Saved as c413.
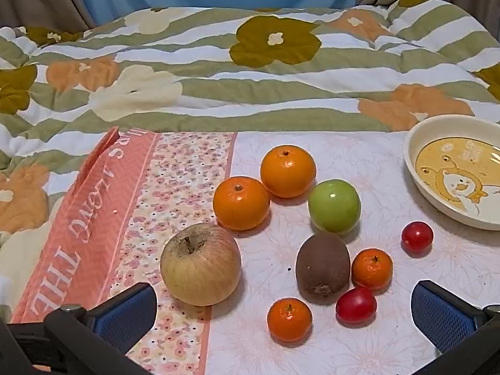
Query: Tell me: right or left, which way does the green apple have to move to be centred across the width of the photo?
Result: left
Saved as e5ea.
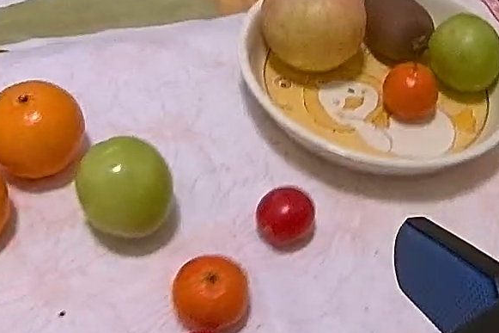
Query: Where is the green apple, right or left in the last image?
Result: left
